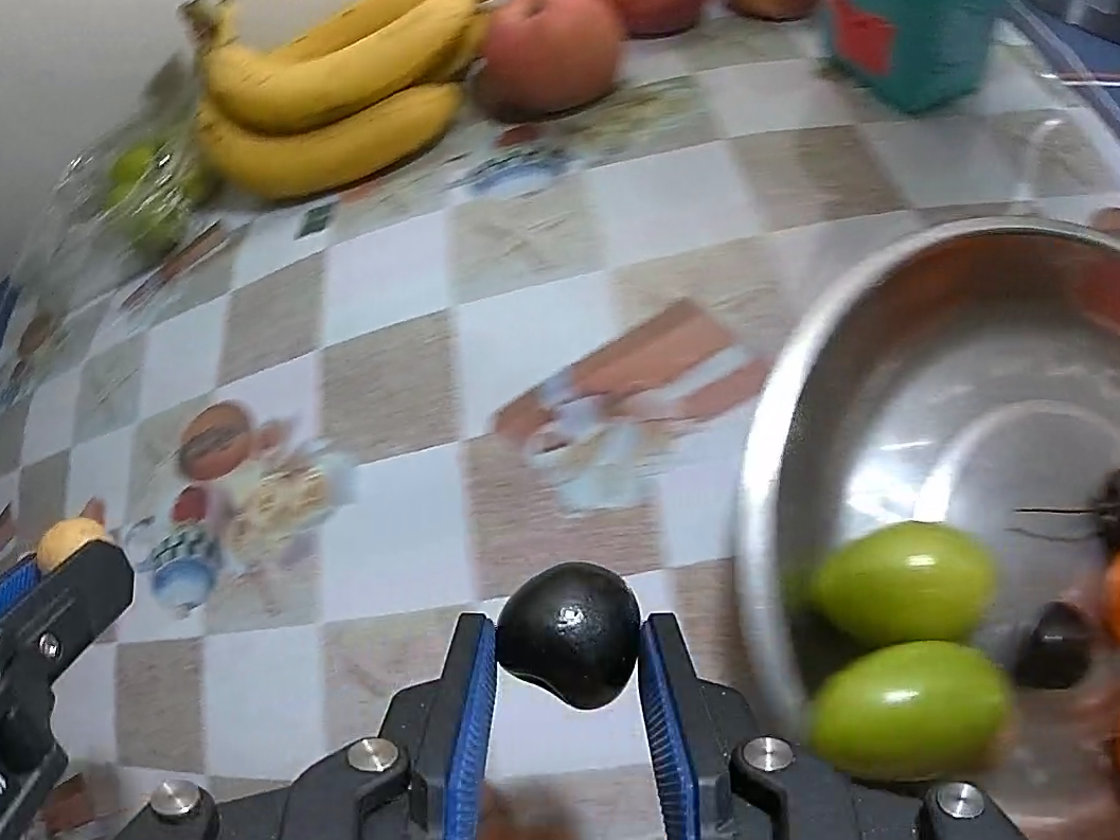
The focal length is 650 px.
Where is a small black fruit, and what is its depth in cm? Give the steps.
Position in the image: (569, 635)
Endpoints: (542, 689), (605, 568)
Span in the image = √((605 − 542)² + (689 − 568)²) = 136 px
True span ≈ 2.6 cm
Depth = focal length × true span ÷ span in the image = 650 × 2.6 ÷ 136 = 12.4 cm
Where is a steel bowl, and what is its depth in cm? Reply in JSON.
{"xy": [882, 311], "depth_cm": 19.4}
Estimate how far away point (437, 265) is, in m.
0.276
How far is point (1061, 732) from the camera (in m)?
0.151
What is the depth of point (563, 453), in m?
0.230
